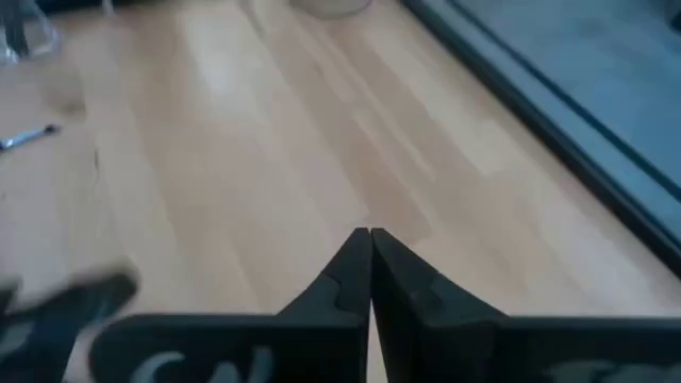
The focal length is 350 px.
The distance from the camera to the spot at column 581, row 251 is 36 centimetres.
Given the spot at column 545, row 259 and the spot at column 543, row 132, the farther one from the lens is the spot at column 543, row 132.
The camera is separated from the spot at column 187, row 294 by 31 centimetres.
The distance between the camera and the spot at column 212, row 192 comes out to 36 centimetres.
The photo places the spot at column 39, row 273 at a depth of 31 centimetres.
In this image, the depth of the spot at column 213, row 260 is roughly 33 centimetres.
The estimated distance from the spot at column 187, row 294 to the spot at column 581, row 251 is 40 centimetres.
